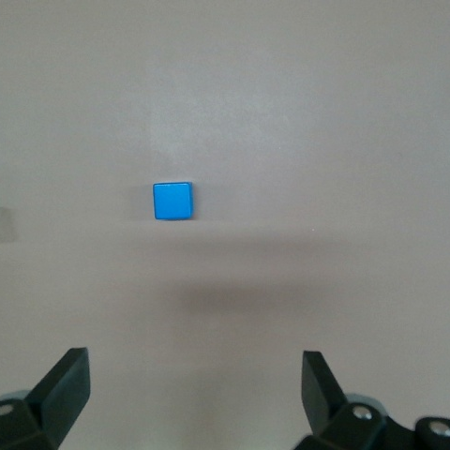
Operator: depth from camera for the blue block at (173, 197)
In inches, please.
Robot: Estimated at 19.8 inches.
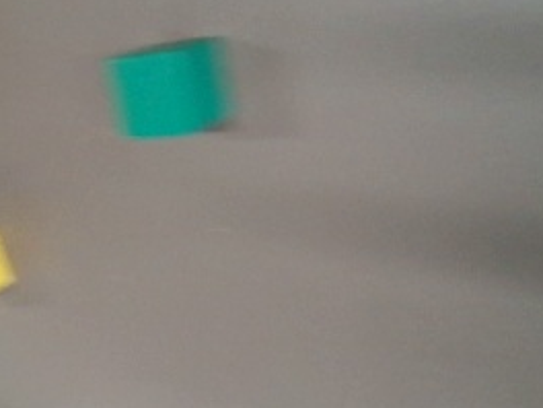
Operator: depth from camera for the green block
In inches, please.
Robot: Estimated at 18.1 inches.
